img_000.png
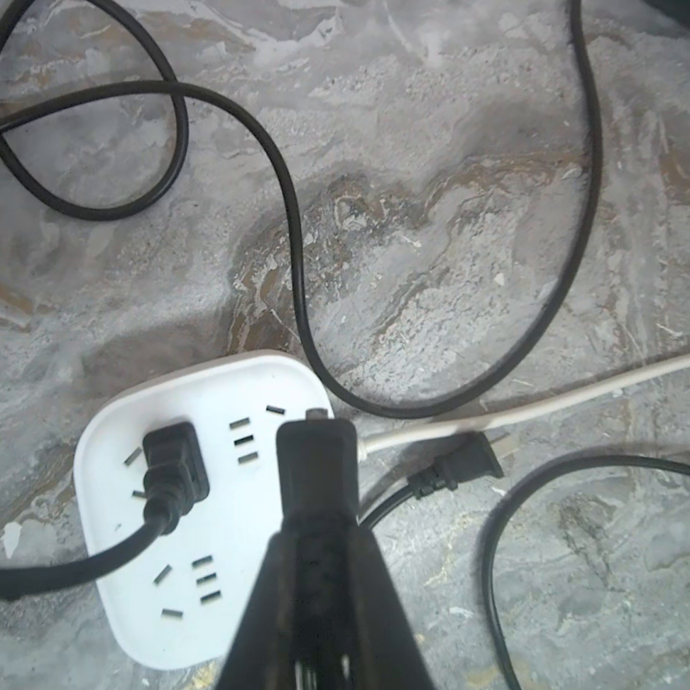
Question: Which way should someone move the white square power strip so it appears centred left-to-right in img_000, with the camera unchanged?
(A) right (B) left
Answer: A

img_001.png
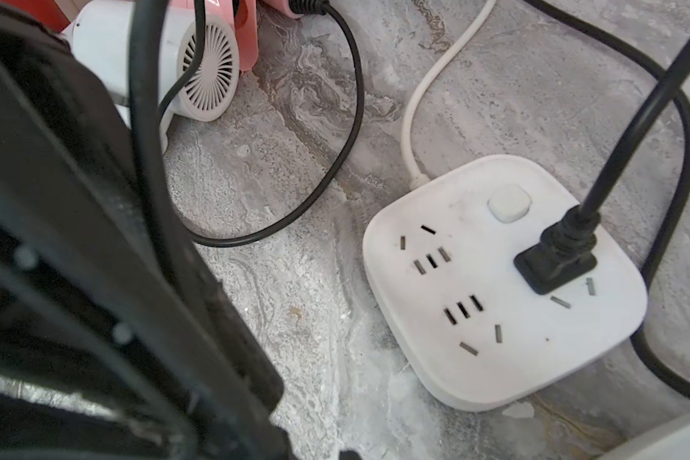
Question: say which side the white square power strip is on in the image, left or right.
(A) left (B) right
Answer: B

